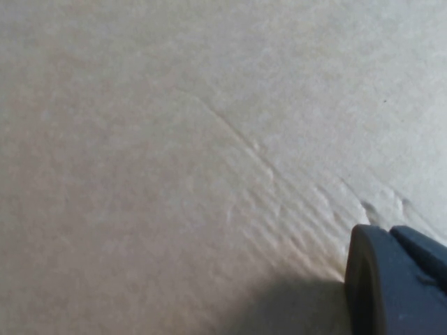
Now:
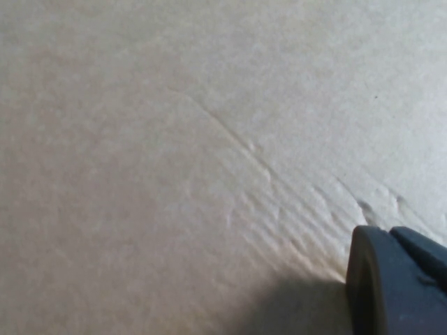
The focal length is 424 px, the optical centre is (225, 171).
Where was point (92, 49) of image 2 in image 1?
[106, 51]
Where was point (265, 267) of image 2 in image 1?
[263, 262]
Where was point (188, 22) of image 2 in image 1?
[200, 27]
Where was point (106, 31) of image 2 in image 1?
[121, 35]
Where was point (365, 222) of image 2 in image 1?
[368, 223]
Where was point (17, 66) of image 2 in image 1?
[36, 66]
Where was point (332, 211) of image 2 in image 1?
[335, 211]
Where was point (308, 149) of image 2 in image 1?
[312, 149]
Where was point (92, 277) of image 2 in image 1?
[94, 264]
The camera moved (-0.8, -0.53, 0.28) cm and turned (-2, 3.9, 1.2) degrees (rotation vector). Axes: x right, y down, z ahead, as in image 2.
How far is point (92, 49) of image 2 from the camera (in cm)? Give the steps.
In image 1: (106, 51)
Lens distortion: small
With the camera's turn undone = (106, 51) rotated by (2, -3.9, -1.2) degrees = (70, 35)
Disparity in x = 70 - 92 = -22 px
Pixels from centre = 70 - 225 = -155 px
Depth = (focal length · move right - pixels from centre · move ahead) / disparity = (424 · (-0.8) - (-155) · 0.28) / (-22) = (-339.2 - (-43.4)) / (-22) = -295.8 / (-22) = 13.4 cm
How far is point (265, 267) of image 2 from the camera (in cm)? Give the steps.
In image 1: (263, 262)
Lens distortion: small
With the camera's turn undone = (263, 262) rotated by (2, -3.9, -1.2) degrees = (236, 246)
Disparity in x = 236 - 265 = -29 px
Pixels from centre = 236 - 225 = 11 px
Depth = (focal length · move right - pixels from centre · move ahead) / disparity = (424 · (-0.8) - 11 · 0.28) / (-29) = (-339.2 - 3.08) / (-29) = -342.28 / (-29) = 11.8 cm
